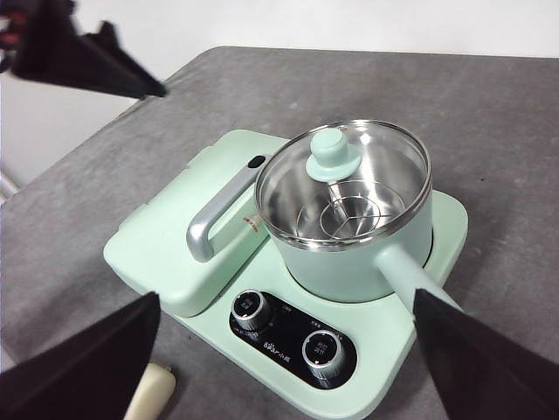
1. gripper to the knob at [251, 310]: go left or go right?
left
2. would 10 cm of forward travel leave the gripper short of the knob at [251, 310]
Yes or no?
Yes.
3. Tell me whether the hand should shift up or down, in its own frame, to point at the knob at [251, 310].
Down.
